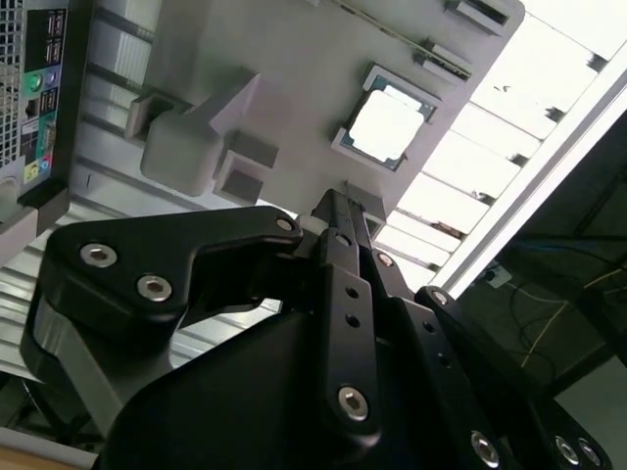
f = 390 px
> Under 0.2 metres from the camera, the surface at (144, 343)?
Yes
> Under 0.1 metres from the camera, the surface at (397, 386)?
Yes
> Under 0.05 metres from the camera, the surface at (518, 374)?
No
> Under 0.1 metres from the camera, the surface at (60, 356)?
Yes
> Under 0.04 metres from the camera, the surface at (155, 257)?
No
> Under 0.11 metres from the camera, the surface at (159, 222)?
Yes
